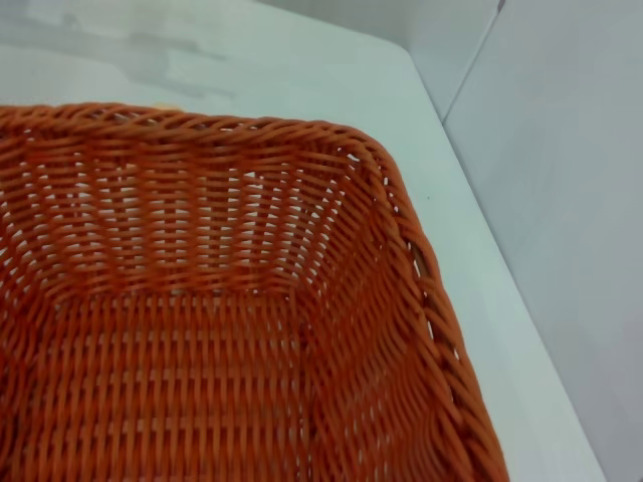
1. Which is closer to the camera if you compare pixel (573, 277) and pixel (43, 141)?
Pixel (43, 141)
